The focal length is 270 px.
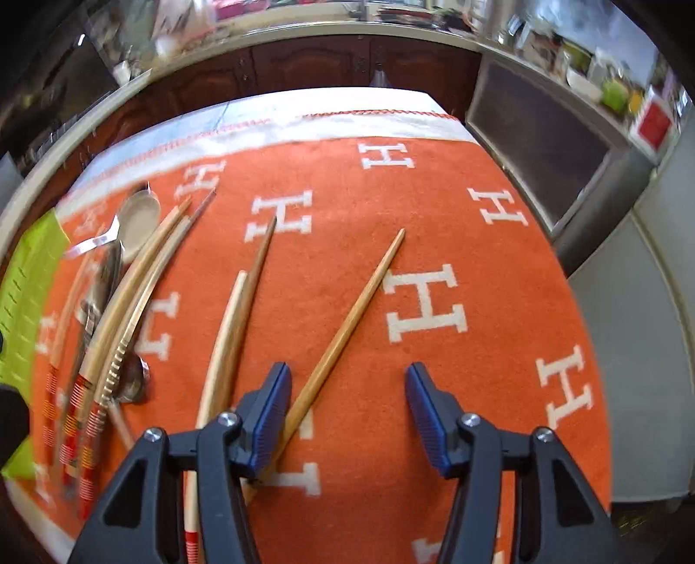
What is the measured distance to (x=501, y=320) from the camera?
139mm

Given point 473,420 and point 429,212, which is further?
point 429,212

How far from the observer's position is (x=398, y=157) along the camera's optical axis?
21.4 cm

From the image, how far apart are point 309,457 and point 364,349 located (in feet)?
0.198

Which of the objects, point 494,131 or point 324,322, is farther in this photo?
point 494,131

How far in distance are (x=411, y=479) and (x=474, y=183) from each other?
0.742 feet

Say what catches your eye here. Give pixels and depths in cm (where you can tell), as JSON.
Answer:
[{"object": "bamboo chopstick", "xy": [361, 304], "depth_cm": 14.1}, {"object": "grey appliance", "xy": [643, 326]}]

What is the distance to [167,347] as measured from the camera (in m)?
0.130

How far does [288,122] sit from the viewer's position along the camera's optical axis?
251mm

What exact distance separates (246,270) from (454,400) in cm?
13.3

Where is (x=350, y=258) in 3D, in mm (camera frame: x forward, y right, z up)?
(158, 1, 24)

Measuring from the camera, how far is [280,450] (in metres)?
0.107

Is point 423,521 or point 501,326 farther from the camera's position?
point 501,326

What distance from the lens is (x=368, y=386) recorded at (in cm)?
12.3

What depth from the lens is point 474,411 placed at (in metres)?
0.115

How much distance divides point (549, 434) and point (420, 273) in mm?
113

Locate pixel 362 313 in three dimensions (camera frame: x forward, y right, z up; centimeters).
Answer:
(14.1, 0.8, -0.7)

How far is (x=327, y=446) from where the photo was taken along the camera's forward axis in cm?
10.9
